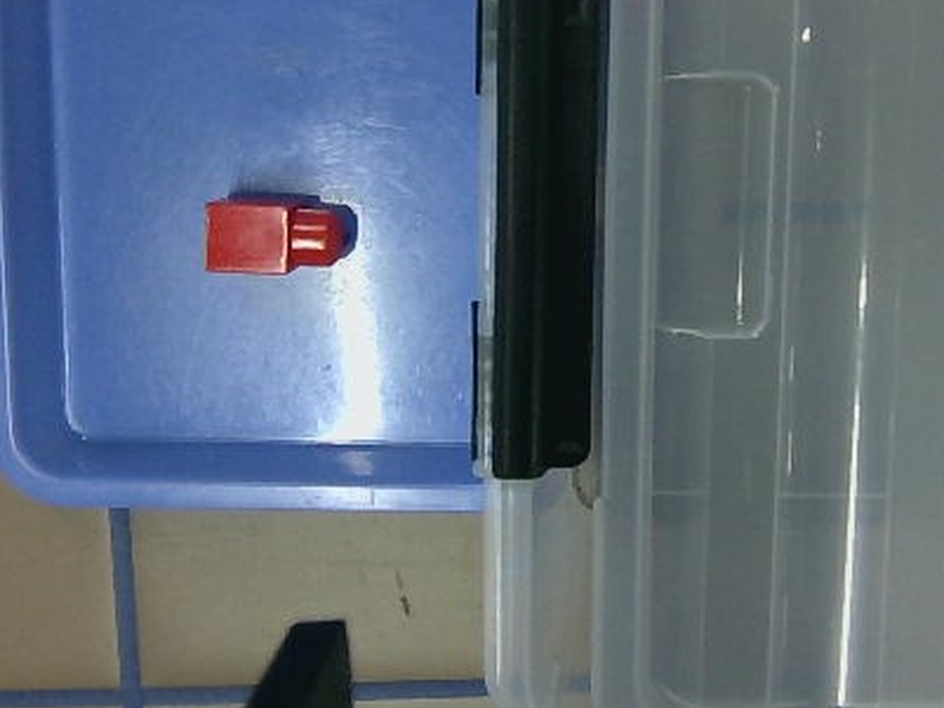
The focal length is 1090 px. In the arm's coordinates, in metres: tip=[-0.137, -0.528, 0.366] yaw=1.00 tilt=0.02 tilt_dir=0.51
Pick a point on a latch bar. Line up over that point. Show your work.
Latch bar: pixel (540, 201)
Where the gripper would land: (615, 268)
Offset right in the picture ≈ -0.028 m
Offset up in the picture ≈ 0.047 m
Picture right, in the arm's axes = (cos(yaw), sin(yaw)) = (cos(1.00), sin(1.00)) = (0.540, 0.841)
Picture up, in the arm's axes = (-sin(yaw), cos(yaw)) = (-0.841, 0.540)
Move = offset right * picture right + offset up * picture up = -0.028 * (0.540, 0.841) + 0.047 * (-0.841, 0.540) = (-0.055, 0.002) m
Goal = tip + move = (-0.137, -0.528) + (-0.055, 0.002) = (-0.192, -0.526) m
Length of the move = sqrt((-0.055)^2 + 0.002^2) = 0.055 m
Lined up to begin with (within 0.02 m)? 0.055 >= 0.02, so no
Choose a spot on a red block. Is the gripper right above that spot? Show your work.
Red block: pixel (271, 236)
Where the gripper would land: (615, 268)
Offset right in the picture ≈ -0.155 m
Offset up in the picture ≈ 0.021 m
Picture right, in the arm's axes = (cos(yaw), sin(yaw)) = (cos(1.00), sin(1.00)) = (0.540, 0.841)
Picture up, in the arm's axes = (-sin(yaw), cos(yaw)) = (-0.841, 0.540)
Move = offset right * picture right + offset up * picture up = -0.155 * (0.540, 0.841) + 0.021 * (-0.841, 0.540) = (-0.101, -0.119) m
Goal = tip + move = (-0.137, -0.528) + (-0.101, -0.119) = (-0.238, -0.647) m
Length of the move = sqrt((-0.101)^2 + (-0.119)^2) = 0.156 m
Lined up (within 0.02 m)? 0.156 >= 0.02, so no
